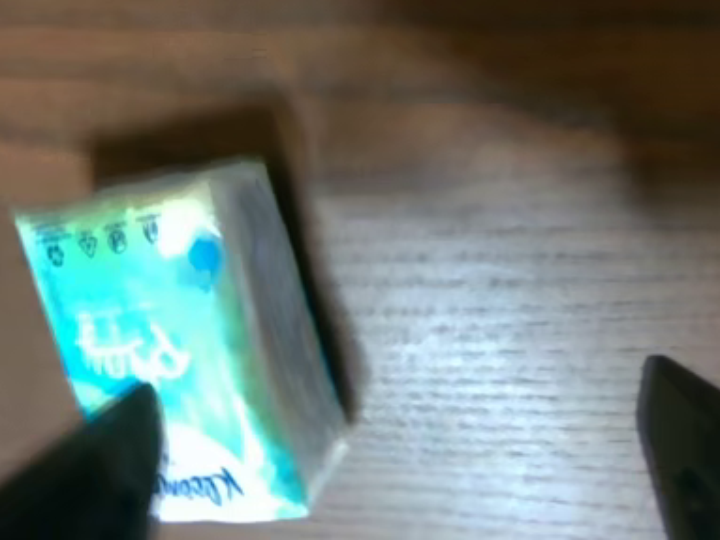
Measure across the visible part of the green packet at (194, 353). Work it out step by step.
Real size ≈ 5.3 cm
Edge pixels: (73, 392), (311, 316)
Size in pixels = √((311 - 73)² + (392 - 316)²) = 250 px
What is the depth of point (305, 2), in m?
0.125
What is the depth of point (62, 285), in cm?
12.4
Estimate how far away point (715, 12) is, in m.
0.108
